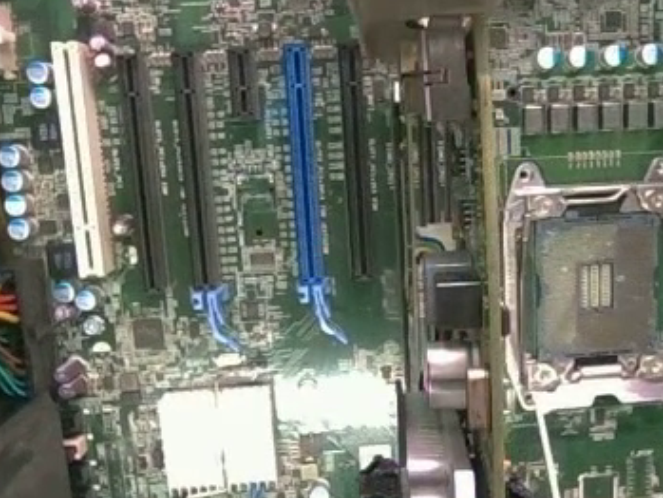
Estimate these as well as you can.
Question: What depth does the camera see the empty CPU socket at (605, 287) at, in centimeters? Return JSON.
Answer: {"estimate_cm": 29.7}

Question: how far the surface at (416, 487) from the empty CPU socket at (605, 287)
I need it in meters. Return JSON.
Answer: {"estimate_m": 0.204}

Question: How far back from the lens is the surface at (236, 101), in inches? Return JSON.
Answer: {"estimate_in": 11.1}

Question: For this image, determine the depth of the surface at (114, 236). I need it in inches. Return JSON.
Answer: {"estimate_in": 11.7}

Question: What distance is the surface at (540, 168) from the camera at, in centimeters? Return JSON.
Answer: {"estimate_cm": 29.1}

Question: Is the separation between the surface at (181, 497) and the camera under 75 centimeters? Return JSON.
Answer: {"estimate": true}

